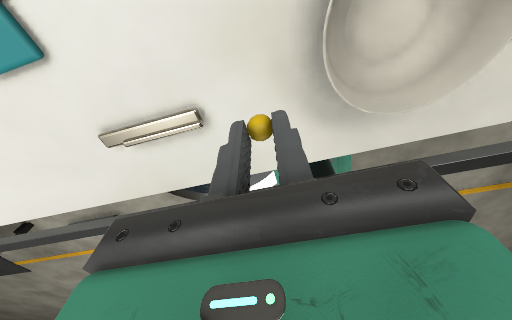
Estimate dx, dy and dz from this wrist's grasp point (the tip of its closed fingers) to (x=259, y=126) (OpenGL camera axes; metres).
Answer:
(-0.001, -0.001, 0.013)

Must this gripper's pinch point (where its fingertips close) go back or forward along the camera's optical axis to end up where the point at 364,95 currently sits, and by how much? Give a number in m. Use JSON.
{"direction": "forward", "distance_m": 0.100}

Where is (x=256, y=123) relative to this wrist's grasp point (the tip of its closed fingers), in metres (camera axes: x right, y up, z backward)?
(-0.003, 0.001, 0.012)

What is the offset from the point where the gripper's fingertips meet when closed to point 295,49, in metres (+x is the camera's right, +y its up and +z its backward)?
(0.047, 0.117, -0.107)

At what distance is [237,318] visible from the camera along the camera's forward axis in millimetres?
41

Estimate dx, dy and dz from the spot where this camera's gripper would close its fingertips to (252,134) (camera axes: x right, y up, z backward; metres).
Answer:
(-0.006, -0.006, 0.009)

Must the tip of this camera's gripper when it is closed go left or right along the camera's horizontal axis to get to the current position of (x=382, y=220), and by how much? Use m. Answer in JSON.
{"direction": "right", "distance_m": 0.028}

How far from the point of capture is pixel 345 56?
251 millimetres

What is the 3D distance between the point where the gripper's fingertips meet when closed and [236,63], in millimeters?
160

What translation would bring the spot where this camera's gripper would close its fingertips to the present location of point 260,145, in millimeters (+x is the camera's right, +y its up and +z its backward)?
(4, 1, -198)

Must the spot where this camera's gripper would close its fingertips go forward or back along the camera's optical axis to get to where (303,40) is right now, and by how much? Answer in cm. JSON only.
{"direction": "forward", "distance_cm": 10.0}

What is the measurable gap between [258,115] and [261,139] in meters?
0.017

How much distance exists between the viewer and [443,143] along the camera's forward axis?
1.273m

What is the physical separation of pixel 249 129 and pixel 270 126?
0.049ft

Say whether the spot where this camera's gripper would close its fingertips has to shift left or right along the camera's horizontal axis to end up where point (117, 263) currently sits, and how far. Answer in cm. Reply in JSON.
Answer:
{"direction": "left", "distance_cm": 4.6}

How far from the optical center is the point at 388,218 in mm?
49

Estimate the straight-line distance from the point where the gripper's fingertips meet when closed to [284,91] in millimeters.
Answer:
163

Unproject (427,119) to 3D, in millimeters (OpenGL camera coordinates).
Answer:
(271, 64, -317)

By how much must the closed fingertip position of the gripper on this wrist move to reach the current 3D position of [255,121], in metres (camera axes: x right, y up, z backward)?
(-0.004, 0.002, 0.012)

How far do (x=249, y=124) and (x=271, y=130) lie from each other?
1.6 cm
